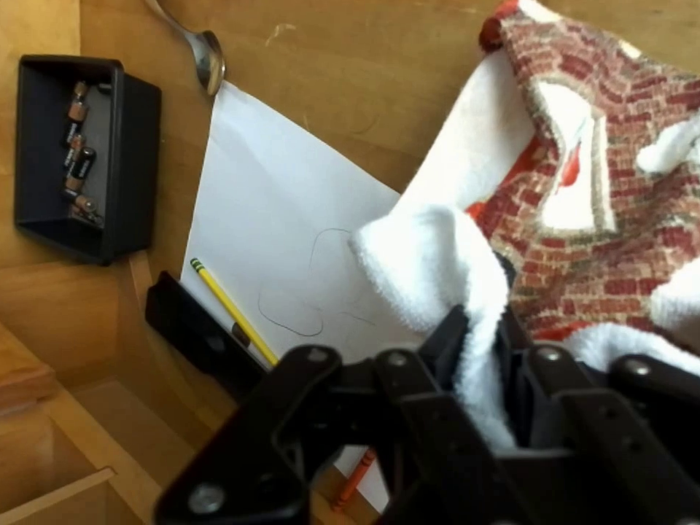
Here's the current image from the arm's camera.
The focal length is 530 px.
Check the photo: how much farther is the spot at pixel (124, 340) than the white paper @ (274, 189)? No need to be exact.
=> 18cm behind.
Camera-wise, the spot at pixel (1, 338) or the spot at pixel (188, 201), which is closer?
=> The spot at pixel (1, 338) is closer.
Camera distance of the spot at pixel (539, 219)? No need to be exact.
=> About 21cm from the camera.
